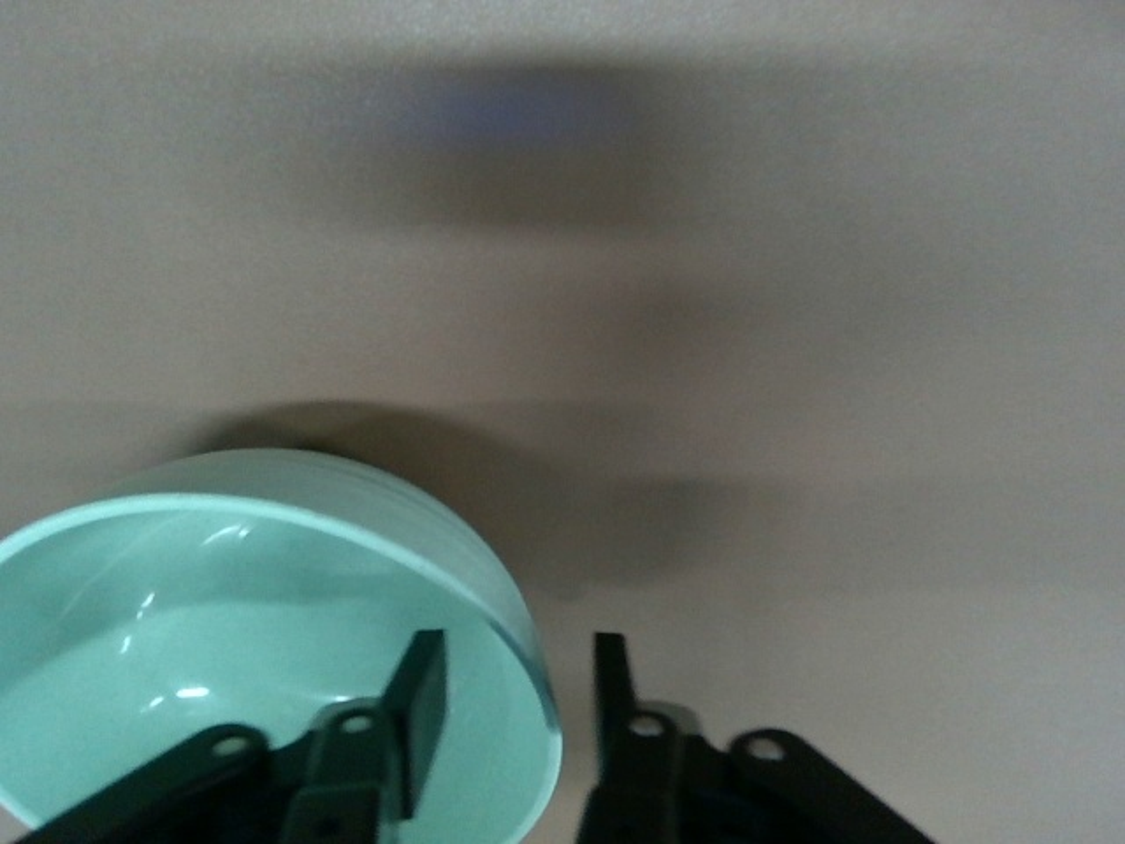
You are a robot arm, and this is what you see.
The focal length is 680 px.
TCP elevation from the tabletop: 3.8 cm
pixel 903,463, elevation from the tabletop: 0.0 cm
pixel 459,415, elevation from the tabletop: 0.0 cm
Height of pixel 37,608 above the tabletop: 4.1 cm
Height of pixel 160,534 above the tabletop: 1.7 cm
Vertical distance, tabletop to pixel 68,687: 4.1 cm
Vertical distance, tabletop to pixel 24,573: 4.3 cm
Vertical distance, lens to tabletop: 15.6 cm
